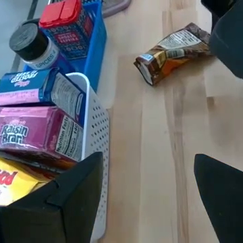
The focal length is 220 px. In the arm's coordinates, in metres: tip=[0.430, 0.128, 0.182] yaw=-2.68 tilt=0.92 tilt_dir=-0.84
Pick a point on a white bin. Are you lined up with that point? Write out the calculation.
White bin: at (94, 144)
Going straight down, the gripper lands at: (187, 209)
Gap right in the picture ~ -0.086 m
Gap up in the picture ~ 0.063 m
Picture right, in the arm's axes = (cos(yaw), sin(yaw)) = (cos(-2.68), sin(-2.68)) = (-0.895, -0.445)
Picture up, in the arm's axes = (-sin(yaw), cos(yaw)) = (0.445, -0.895)
Move = gap right * picture right + gap up * picture up = -0.086 * (-0.895, -0.445) + 0.063 * (0.445, -0.895) = (0.105, -0.018) m
Goal = tip + move = (0.430, 0.128) + (0.105, -0.018) = (0.535, 0.110) m
Length of the move = sqrt(0.105**2 + (-0.018)**2) = 0.107 m
Lined up (within 0.02 m)? 0.107 >= 0.02, so no
